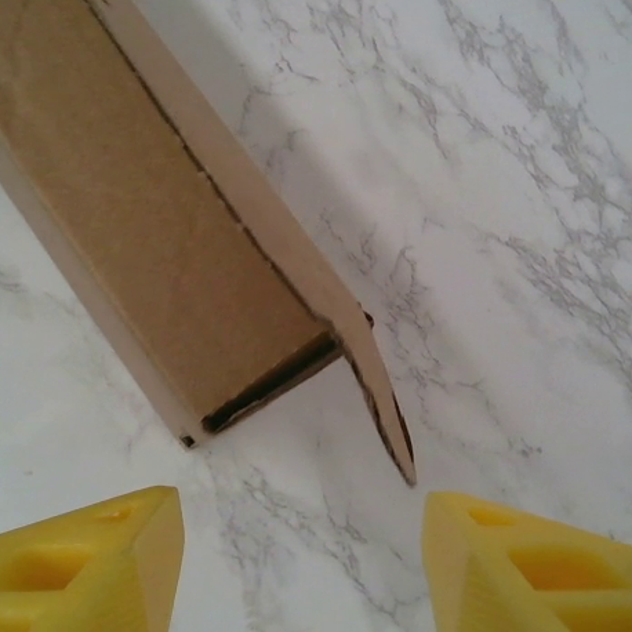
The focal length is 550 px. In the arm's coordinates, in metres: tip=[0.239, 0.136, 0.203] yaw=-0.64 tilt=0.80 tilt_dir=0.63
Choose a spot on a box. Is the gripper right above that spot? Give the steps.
Box: at (123, 192)
Going straight down, the gripper lands at: (194, 496)
Error right in the image ≈ -0.039 m
Error up in the image ≈ 0.074 m
Image right, in the arm's axes = (cos(yaw), sin(yaw)) = (cos(-0.64), sin(-0.64)) = (0.802, -0.597)
Image up, in the arm's axes = (-sin(yaw), cos(yaw)) = (0.597, 0.802)
Move = error right × image right + error up × image up = -0.039 × (0.802, -0.597) + 0.074 × (0.597, 0.802) = (0.013, 0.083) m
New position = tip + move = (0.239, 0.136) + (0.013, 0.083) = (0.252, 0.219) m
Distance to move = √(0.013² + 0.083²) = 0.084 m
Lined up (within 0.02 m)? 0.084 ≥ 0.02, so no
